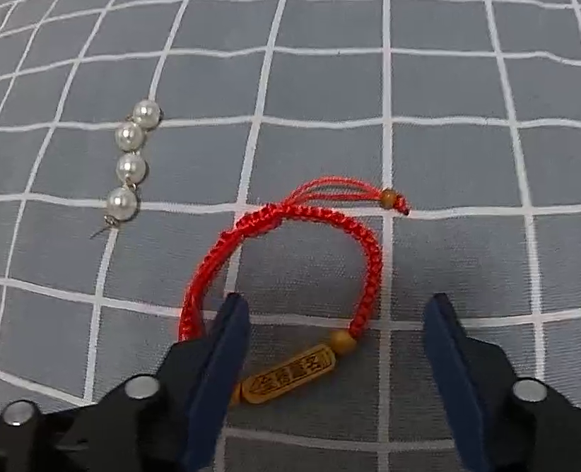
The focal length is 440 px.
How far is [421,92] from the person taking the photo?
0.512ft

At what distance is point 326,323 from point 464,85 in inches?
4.19

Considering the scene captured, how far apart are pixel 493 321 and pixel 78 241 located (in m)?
0.149

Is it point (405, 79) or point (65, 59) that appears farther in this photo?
point (65, 59)

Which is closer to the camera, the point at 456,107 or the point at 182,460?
the point at 182,460

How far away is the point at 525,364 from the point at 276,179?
103 mm

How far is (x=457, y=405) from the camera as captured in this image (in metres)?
0.081

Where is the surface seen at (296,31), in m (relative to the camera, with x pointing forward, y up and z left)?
(0.175, 0.089, -0.001)

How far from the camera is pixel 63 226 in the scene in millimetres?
157

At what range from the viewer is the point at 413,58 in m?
0.163

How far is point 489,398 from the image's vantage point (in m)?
0.073

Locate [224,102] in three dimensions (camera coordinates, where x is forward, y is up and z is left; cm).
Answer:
(16.6, 5.3, 2.7)

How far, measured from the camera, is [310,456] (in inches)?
4.65

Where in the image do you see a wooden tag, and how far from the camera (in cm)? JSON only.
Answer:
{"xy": [288, 377], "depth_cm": 12.3}

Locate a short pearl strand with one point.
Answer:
[128,169]

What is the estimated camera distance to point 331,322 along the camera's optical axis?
0.431 ft

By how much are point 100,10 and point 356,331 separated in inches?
8.26

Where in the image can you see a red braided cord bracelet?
(288, 261)

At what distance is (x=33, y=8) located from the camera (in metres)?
0.218

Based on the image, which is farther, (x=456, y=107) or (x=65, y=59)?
(x=65, y=59)
